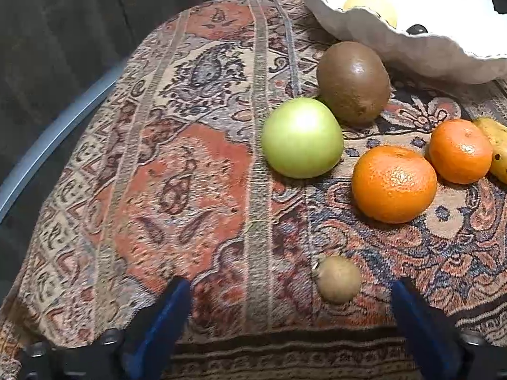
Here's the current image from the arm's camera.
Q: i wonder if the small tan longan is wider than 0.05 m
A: no
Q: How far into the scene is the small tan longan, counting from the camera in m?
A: It's roughly 0.127 m from the lens.
